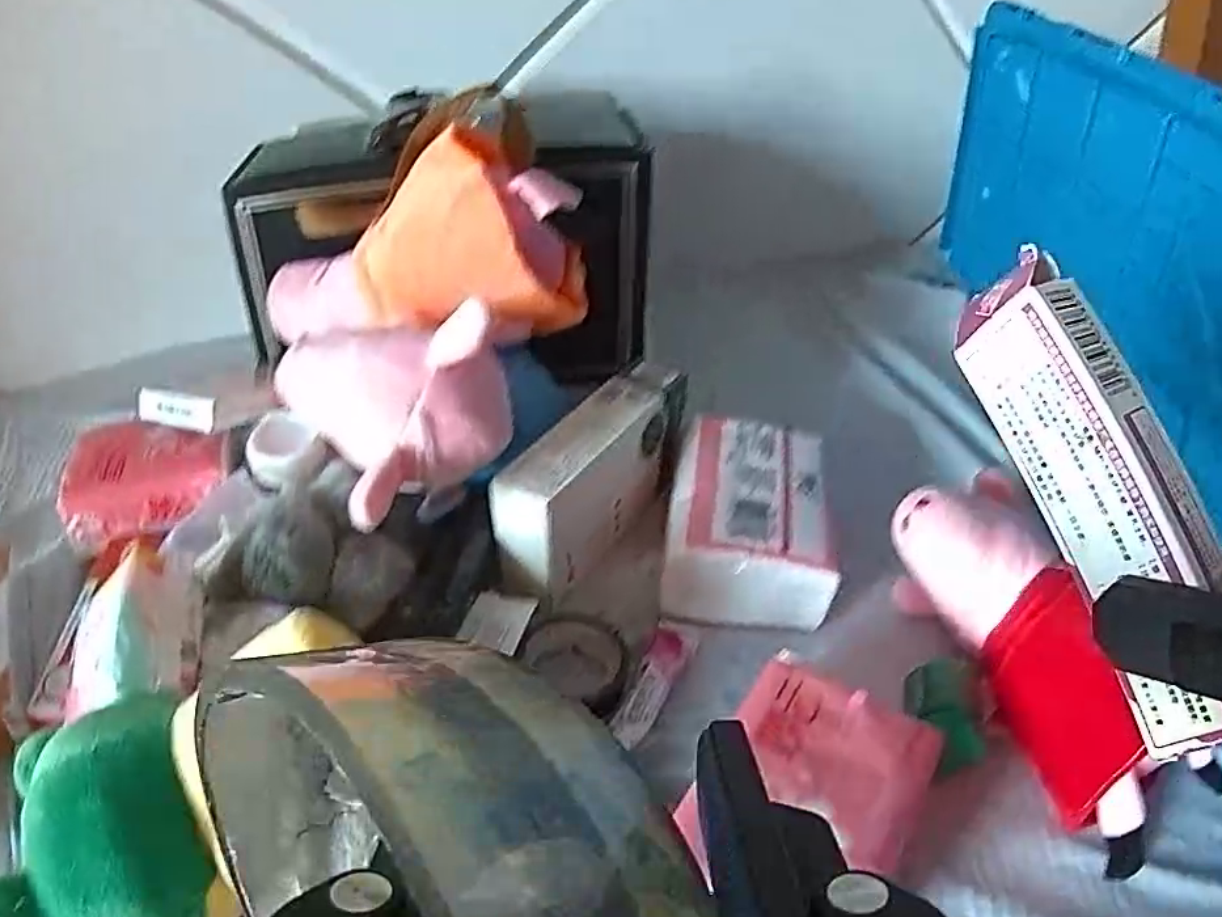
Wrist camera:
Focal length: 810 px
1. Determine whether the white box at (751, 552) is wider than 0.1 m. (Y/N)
N.
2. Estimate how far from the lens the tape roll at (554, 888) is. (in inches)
Roughly 3.4 in from the viewpoint.
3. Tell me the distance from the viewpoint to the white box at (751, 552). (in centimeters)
Roughly 39.0 cm from the viewpoint.
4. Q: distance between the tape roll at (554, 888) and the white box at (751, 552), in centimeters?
31.6 cm or so.
